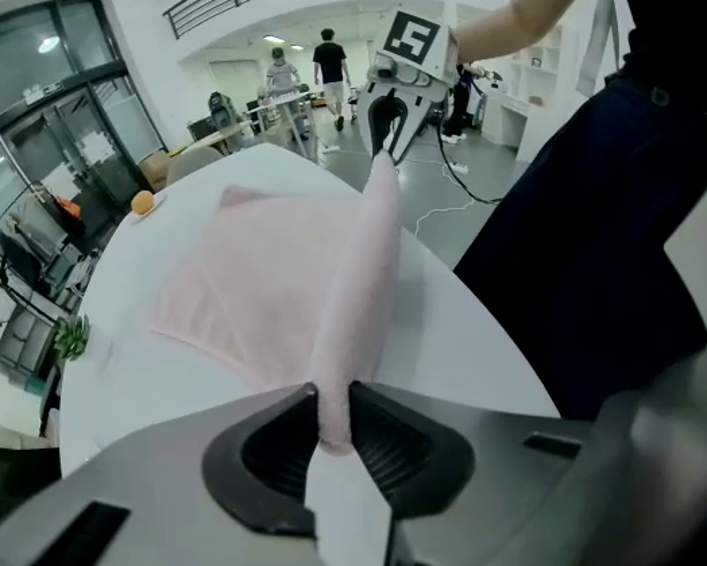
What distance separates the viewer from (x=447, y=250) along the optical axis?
1243mm

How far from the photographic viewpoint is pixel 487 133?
2401 mm

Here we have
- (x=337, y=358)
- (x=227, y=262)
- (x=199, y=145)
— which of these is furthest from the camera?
(x=199, y=145)

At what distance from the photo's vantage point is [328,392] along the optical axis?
0.098 metres

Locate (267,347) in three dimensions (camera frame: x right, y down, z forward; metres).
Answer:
(-0.085, 0.065, 0.186)

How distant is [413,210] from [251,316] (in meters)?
1.523

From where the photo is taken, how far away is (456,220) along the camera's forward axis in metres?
1.401

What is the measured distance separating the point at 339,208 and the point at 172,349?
310 millimetres

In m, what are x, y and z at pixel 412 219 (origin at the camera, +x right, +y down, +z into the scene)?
(0.427, -0.456, 1.424)

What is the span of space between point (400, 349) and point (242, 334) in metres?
0.163

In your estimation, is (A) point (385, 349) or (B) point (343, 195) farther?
(B) point (343, 195)

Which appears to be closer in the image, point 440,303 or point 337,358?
point 337,358

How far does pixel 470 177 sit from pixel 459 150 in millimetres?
767

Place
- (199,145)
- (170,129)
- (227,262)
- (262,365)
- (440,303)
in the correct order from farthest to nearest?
(170,129) → (199,145) → (227,262) → (440,303) → (262,365)

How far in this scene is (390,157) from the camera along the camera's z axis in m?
0.248

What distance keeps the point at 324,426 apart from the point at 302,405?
0.066ft

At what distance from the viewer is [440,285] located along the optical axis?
22.1 cm

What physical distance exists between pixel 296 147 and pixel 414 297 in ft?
10.629

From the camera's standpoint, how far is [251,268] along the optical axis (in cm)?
25.0

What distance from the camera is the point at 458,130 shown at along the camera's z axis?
94.61 inches

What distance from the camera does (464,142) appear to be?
7.843ft

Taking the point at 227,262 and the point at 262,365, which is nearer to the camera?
the point at 262,365

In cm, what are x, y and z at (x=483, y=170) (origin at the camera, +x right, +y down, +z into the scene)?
(142.1, -119.2, 187.2)
